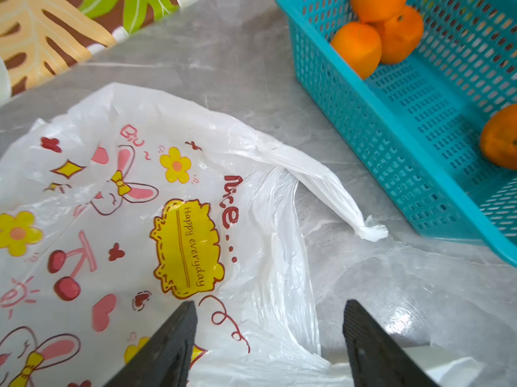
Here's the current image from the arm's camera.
The gripper, to aim squarely at the teal basket seen at <495, 55>, must move in the image up.
To center on the teal basket seen at <495, 55>, the arm must translate right.
The gap between the jaw tips and the printed plastic bag seen at <135, 211> is about 21.8 cm.
For the fingertips to be even with the teal basket seen at <495, 55>, the arm must advance 26.2 cm.
